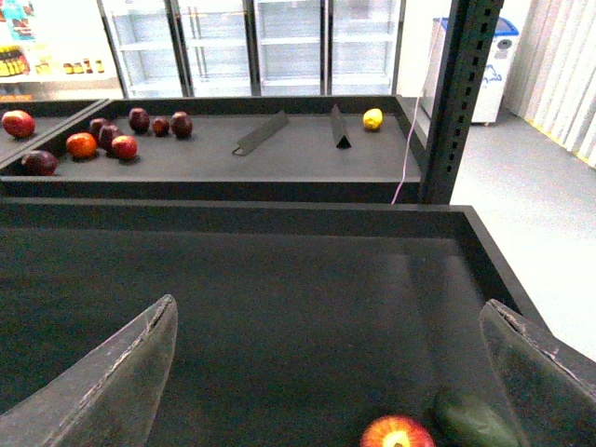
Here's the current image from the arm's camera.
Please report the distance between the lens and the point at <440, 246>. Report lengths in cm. 78.1cm
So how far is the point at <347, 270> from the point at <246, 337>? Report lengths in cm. 24.2cm
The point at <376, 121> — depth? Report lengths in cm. 134.8cm
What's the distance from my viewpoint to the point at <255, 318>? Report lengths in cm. 62.2cm
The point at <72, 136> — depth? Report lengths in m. 1.227m
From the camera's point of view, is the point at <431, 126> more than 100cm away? No
